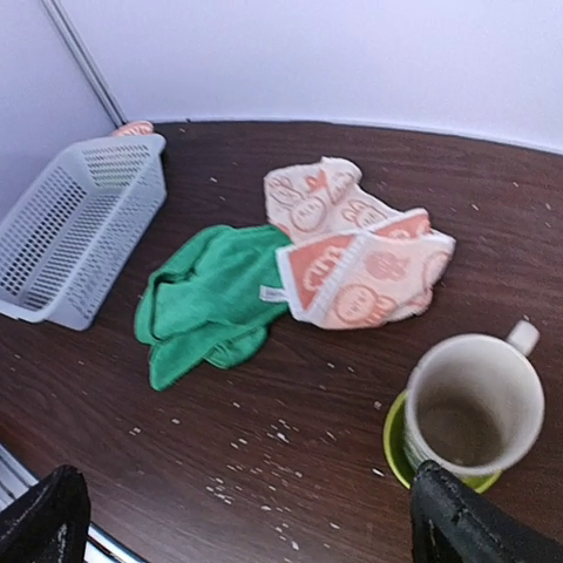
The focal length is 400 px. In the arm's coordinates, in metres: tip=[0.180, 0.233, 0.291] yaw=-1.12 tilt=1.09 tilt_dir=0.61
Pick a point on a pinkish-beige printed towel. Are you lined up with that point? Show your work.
Pinkish-beige printed towel: pixel (364, 264)
Where the gripper would land, going straight down: (339, 522)
Gap right in the image ≈ 0.062 m
Gap up in the image ≈ 0.262 m
Image right, in the arm's axes = (cos(yaw), sin(yaw)) = (cos(-1.12), sin(-1.12)) = (0.436, -0.900)
Image up, in the arm's axes = (-sin(yaw), cos(yaw)) = (0.900, 0.436)
Move = gap right · image right + gap up · image up = 0.062 · (0.436, -0.900) + 0.262 · (0.900, 0.436) = (0.263, 0.058) m
New position = tip + move = (0.180, 0.233) + (0.263, 0.058) = (0.443, 0.291) m
Distance to move = √(0.263² + 0.058²) = 0.269 m
Lined up (within 0.02 m)? 0.269 ≥ 0.02, so no
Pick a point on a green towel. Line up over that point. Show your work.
Green towel: pixel (202, 311)
Where the gripper would land, going straight down: (339, 522)
Gap right in the image ≈ -0.114 m
Gap up in the image ≈ 0.216 m
Image right, in the arm's axes = (cos(yaw), sin(yaw)) = (cos(-1.12), sin(-1.12)) = (0.436, -0.900)
Image up, in the arm's axes = (-sin(yaw), cos(yaw)) = (0.900, 0.436)
Move = gap right · image right + gap up · image up = -0.114 · (0.436, -0.900) + 0.216 · (0.900, 0.436) = (0.145, 0.197) m
New position = tip + move = (0.180, 0.233) + (0.145, 0.197) = (0.325, 0.430) m
Distance to move = √(0.145² + 0.197²) = 0.245 m
Lined up before the move (within 0.02 m)? 0.245 ≥ 0.02, so no
